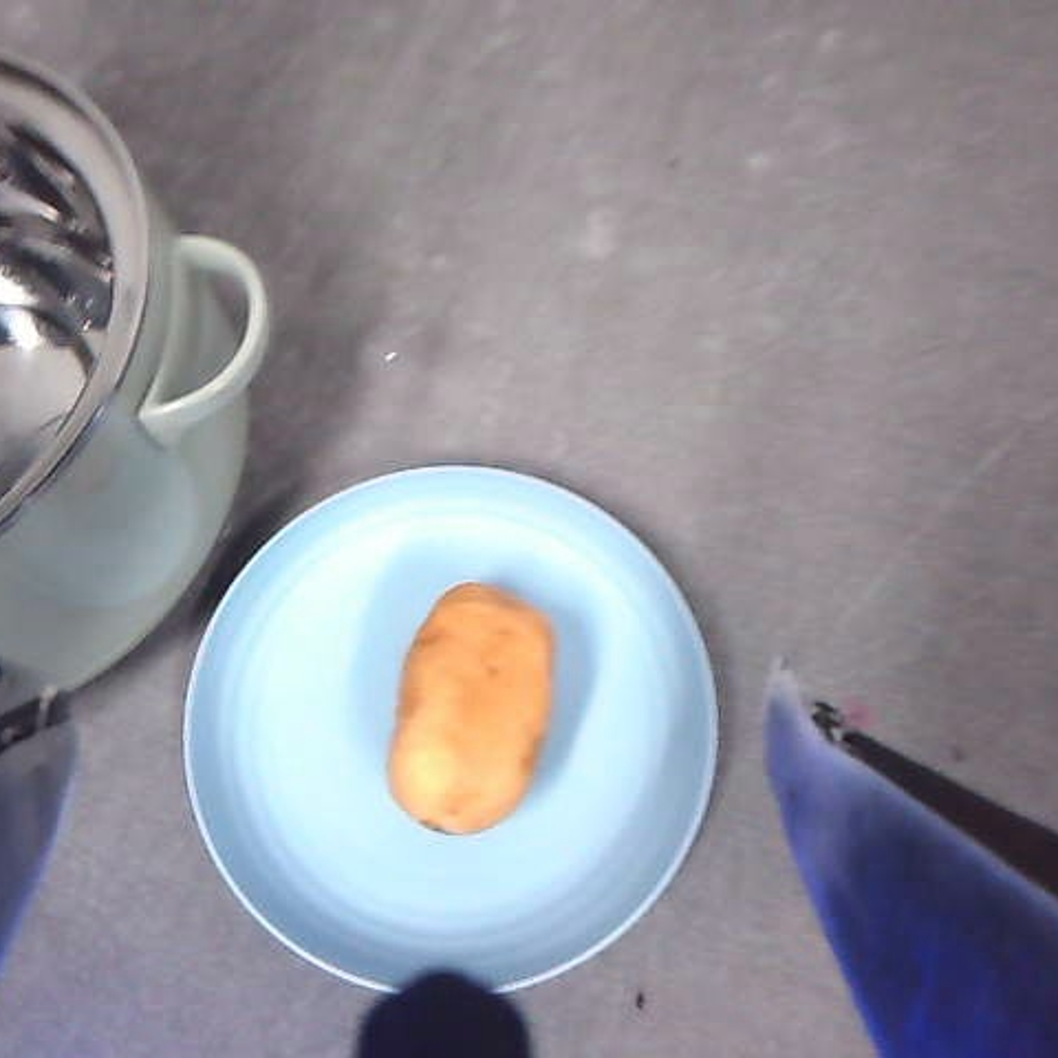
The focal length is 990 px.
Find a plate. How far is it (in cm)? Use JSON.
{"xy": [300, 728], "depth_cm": 39.6}
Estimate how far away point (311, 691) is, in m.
0.401
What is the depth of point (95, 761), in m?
0.402
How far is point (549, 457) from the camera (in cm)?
43.6
